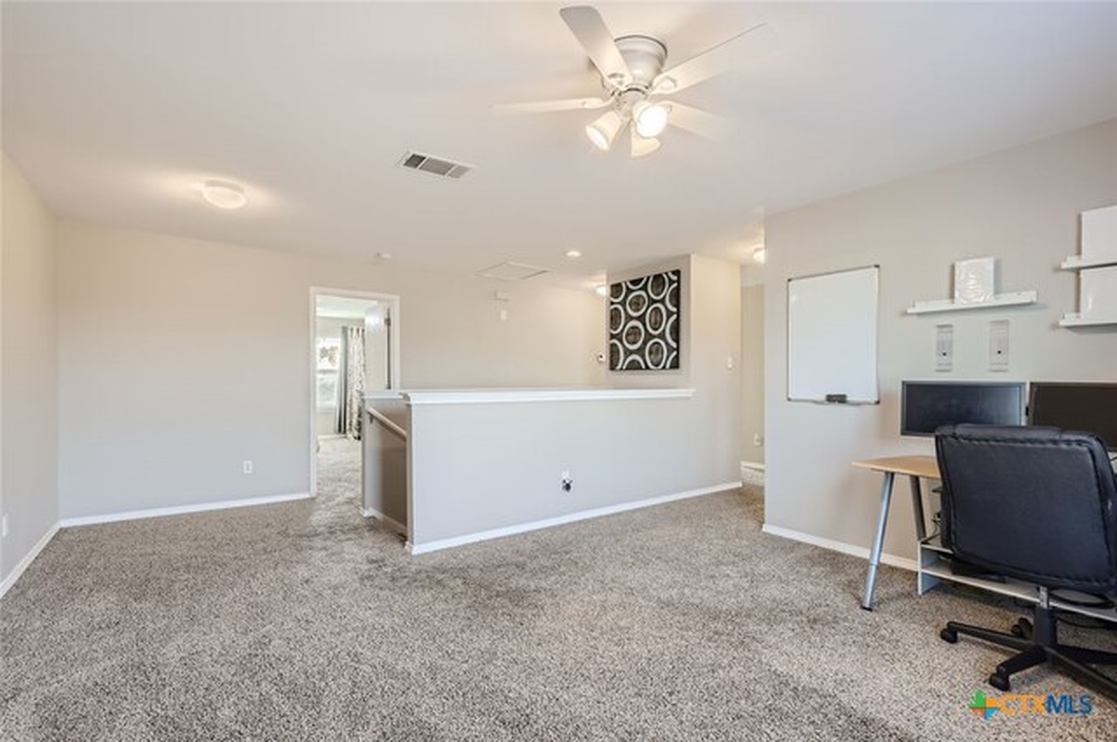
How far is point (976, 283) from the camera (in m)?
2.859
